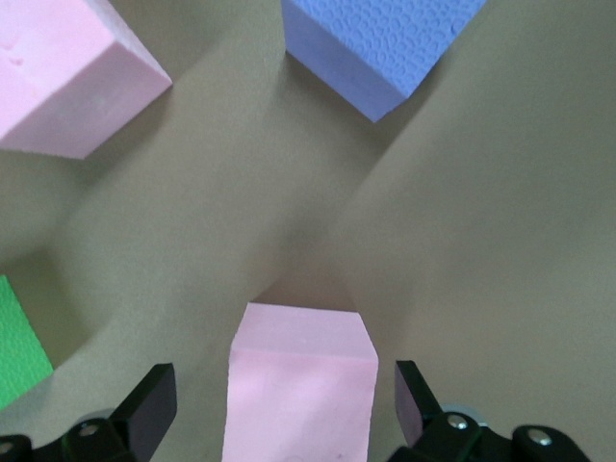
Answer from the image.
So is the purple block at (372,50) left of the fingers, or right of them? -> Hmm, right.
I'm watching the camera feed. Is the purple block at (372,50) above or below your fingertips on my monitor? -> In the image, the purple block at (372,50) is above the fingertips.
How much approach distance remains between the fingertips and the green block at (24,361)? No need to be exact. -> It's 3 centimeters.
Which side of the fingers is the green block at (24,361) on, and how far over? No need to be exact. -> Estimate: 14 centimeters to the left.
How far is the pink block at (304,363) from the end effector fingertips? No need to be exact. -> About 2 centimeters straight-line.
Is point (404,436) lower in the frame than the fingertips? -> Yes.
